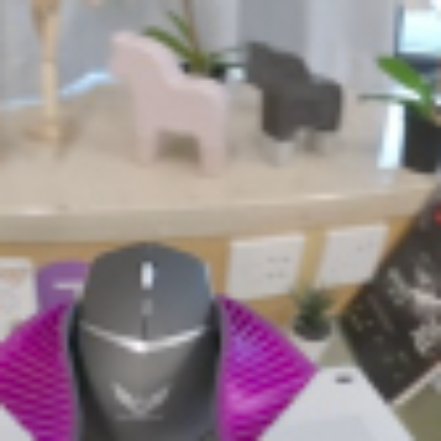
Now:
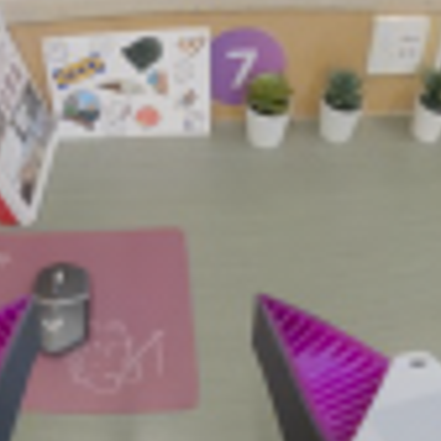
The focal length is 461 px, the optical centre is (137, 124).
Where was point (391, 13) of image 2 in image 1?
[253, 235]
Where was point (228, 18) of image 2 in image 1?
[50, 250]
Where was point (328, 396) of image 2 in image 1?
on the gripper
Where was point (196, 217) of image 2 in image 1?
out of view
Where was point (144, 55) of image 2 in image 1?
out of view
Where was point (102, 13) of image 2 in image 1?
out of view
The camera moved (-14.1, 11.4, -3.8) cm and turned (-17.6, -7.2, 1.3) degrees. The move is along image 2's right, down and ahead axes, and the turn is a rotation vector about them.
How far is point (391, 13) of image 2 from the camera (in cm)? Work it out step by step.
Same point in image 1: (253, 235)
Lens distortion: too large to triangulate
Depth ≈ 52.6 cm
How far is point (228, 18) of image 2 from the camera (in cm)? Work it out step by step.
Same point in image 1: (50, 250)
Lens distortion: too large to triangulate
Depth ≈ 55.1 cm
